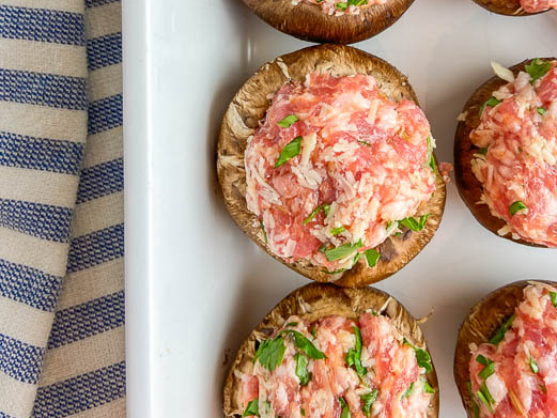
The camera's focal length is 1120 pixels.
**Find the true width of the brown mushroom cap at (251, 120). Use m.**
Something like 0.051 metres.

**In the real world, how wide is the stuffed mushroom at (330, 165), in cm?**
I'd estimate 5.3 centimetres.

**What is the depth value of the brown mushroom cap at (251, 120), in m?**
That's 0.259 metres.

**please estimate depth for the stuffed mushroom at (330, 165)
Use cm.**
Approximately 24.0 centimetres.

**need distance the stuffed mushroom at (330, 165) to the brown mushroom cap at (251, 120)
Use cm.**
Around 2.7 centimetres.

